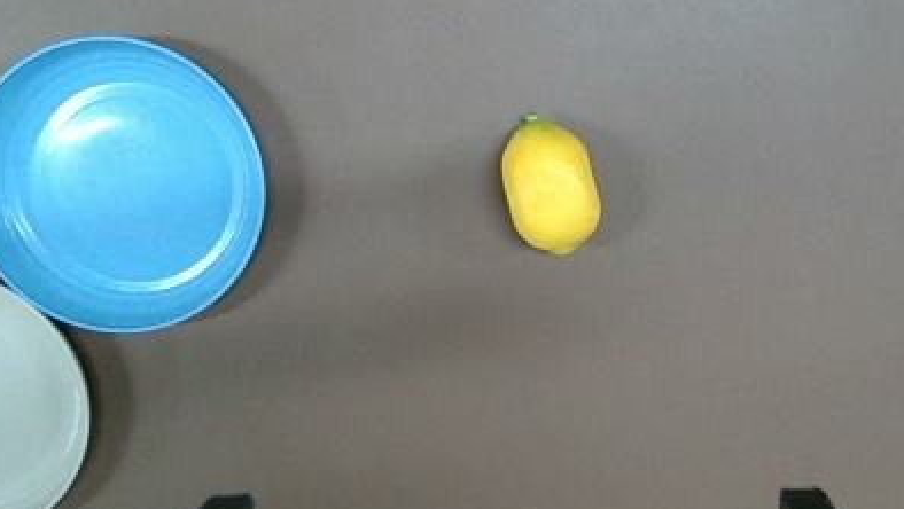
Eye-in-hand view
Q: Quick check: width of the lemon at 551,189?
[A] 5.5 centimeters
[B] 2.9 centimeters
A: [A] 5.5 centimeters
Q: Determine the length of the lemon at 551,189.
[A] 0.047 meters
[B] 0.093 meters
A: [B] 0.093 meters
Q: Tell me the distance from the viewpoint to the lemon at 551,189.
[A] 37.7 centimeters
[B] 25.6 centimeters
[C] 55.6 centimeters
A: [C] 55.6 centimeters
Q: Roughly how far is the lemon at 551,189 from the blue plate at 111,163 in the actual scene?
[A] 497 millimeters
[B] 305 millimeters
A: [B] 305 millimeters
